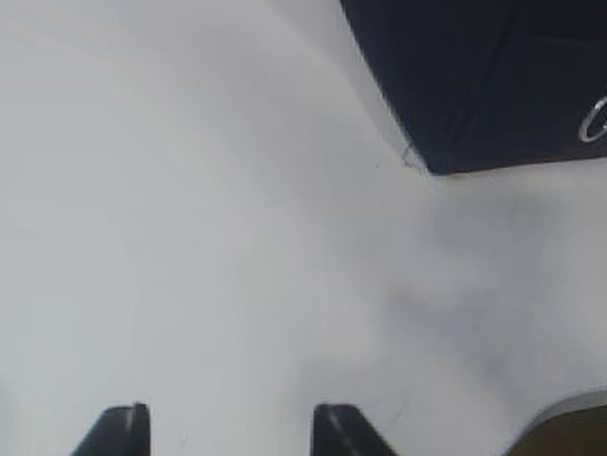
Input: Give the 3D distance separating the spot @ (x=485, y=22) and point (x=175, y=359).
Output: Estimated: 0.215 m.
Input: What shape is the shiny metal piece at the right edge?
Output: Curved, like a ring
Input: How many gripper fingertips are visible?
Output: There are two gripper fingertips visible.
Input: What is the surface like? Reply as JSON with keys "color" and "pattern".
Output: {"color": "white", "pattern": "plain"}
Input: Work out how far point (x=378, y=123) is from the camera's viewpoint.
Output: Roughly 0.502 m.
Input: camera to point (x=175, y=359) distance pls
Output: I'd estimate 0.388 m.
